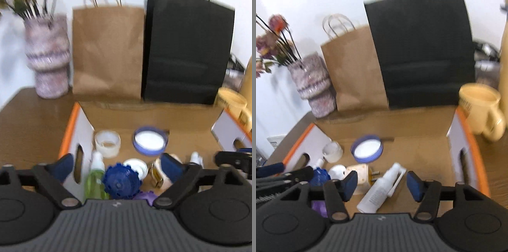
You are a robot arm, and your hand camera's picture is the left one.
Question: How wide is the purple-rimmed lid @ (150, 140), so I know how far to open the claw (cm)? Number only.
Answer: 6.7

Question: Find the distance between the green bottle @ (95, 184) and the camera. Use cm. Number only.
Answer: 19.8

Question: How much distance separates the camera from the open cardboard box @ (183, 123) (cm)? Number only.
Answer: 32.4

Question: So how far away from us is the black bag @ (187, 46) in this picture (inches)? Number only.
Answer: 14.5

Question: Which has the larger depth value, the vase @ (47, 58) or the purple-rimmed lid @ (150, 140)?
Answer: vase

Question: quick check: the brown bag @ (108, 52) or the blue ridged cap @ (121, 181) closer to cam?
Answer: blue ridged cap

